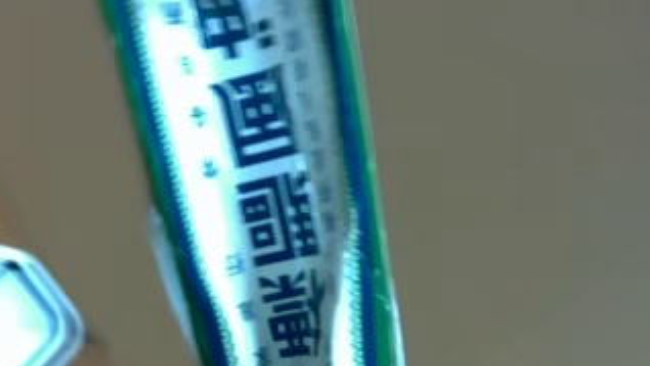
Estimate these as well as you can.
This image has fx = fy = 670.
distance from camera to the green-and-white packet located at <250, 193> (cm)	6.9
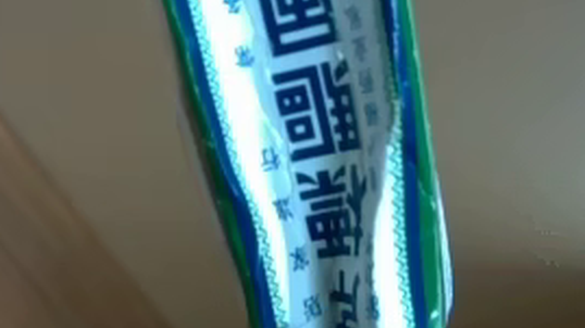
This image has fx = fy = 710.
distance from camera to the packet located at <285, 127> (cm)	7.2
